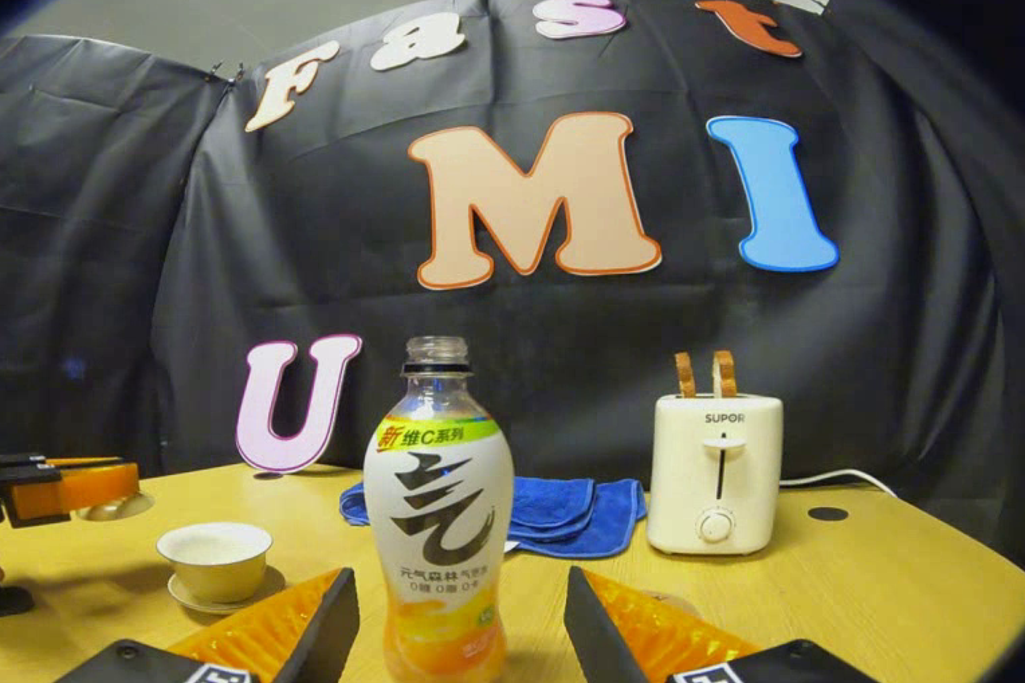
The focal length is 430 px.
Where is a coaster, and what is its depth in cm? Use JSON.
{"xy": [274, 576], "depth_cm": 34.1}
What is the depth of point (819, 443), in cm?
58.1
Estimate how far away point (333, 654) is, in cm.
10.5
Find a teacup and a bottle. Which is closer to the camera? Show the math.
Teacup: at (215, 552), depth ≈ 30.6 cm
Bottle: at (435, 468), depth ≈ 17.9 cm
Depths: 17.9 < 30.6
Answer: bottle
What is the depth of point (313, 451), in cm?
85.9
